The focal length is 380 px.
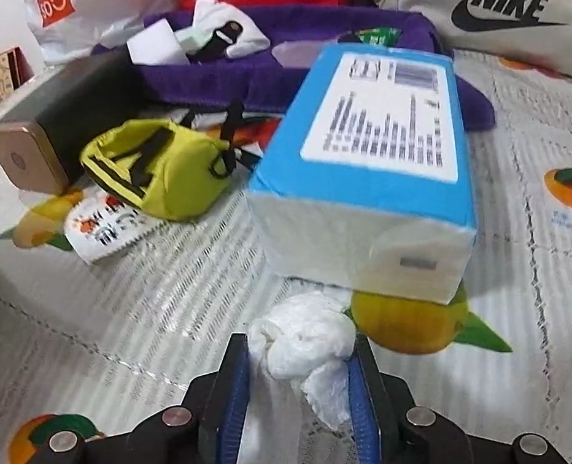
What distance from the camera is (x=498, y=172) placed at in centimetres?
22.1

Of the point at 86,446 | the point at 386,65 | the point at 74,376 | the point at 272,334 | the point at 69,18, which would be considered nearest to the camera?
the point at 86,446

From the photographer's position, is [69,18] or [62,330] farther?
[69,18]

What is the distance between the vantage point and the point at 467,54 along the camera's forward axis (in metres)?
0.37

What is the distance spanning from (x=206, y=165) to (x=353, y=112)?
9.1cm

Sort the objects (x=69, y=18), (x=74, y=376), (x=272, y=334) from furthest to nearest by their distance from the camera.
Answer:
(x=69, y=18) > (x=74, y=376) > (x=272, y=334)

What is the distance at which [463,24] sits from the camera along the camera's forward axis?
0.35 m

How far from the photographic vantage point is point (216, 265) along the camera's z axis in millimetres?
189

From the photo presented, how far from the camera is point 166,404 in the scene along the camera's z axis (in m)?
0.14

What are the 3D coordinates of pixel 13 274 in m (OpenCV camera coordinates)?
(-0.178, 0.026, 0.198)

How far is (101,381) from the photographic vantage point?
149mm

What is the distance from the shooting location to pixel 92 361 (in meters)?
0.16

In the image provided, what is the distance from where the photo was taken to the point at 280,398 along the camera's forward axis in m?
0.11

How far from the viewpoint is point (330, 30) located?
0.40 metres

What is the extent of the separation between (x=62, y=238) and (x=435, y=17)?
42.9cm

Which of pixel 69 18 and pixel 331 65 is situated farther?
pixel 69 18

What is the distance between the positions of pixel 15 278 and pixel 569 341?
31.4 centimetres

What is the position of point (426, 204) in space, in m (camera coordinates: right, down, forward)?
(0.050, -0.010, 0.128)

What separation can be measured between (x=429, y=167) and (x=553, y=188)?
13.9cm

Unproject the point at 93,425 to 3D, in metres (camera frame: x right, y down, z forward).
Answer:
(-0.085, 0.083, 0.134)

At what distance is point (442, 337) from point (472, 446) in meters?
0.09

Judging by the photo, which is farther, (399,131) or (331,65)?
(331,65)
